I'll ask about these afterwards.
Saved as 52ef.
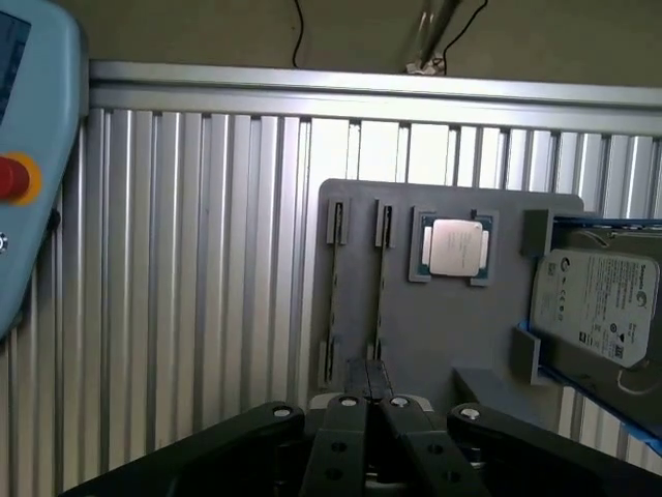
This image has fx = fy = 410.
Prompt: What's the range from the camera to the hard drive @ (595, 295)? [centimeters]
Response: 24.2 cm

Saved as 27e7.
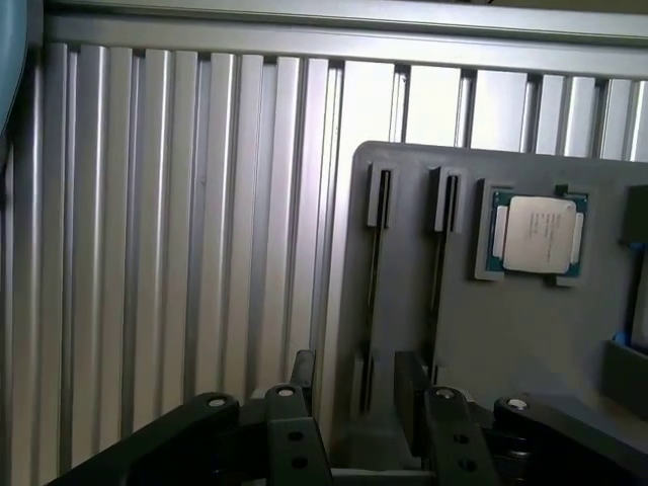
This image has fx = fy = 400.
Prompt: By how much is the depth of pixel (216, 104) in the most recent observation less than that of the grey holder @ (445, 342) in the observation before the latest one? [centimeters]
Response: 8.3 cm

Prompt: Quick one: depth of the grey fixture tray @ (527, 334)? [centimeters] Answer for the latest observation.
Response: 23.9 cm

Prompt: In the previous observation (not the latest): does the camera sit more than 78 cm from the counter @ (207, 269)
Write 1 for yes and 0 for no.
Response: 0

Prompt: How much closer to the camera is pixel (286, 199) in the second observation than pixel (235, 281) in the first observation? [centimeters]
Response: 9.0 cm

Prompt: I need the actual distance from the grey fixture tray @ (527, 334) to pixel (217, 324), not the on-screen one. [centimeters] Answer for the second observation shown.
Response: 19.0 cm

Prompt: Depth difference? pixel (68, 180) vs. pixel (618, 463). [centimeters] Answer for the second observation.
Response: 17.3 cm

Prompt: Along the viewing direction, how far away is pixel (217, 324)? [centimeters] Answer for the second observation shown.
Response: 25.0 cm

